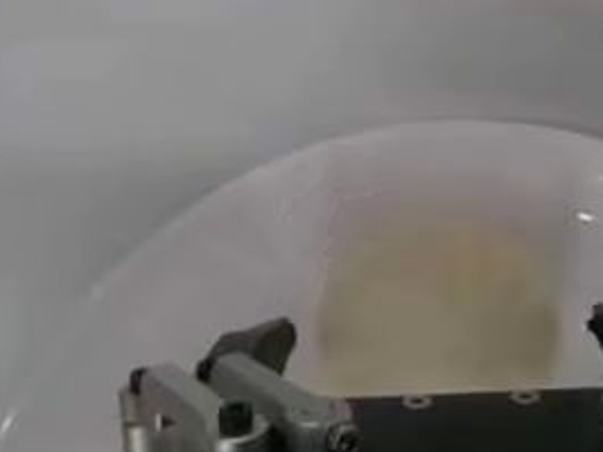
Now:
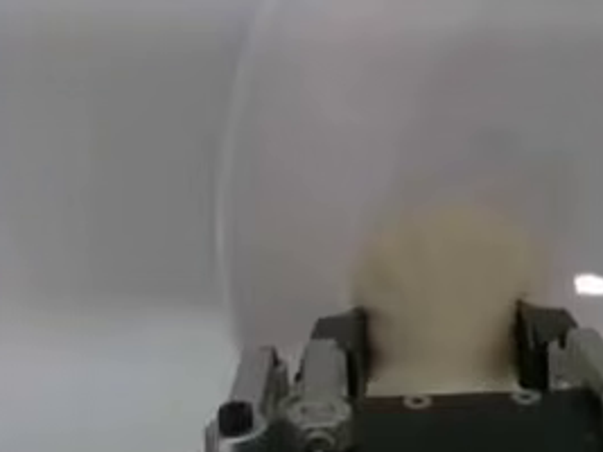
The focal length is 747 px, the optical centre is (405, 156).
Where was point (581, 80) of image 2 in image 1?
hidden
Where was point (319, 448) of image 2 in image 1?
on the gripper
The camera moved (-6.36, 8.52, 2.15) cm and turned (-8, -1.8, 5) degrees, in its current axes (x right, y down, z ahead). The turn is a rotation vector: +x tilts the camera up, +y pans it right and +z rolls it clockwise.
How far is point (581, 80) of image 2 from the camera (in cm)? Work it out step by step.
In image 1: hidden, so can't triangulate
Estimated depth ≈ 24.2 cm
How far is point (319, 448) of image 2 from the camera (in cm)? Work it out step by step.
In image 1: it moves with the camera, so can't triangulate
Estimated depth ≈ 14.4 cm
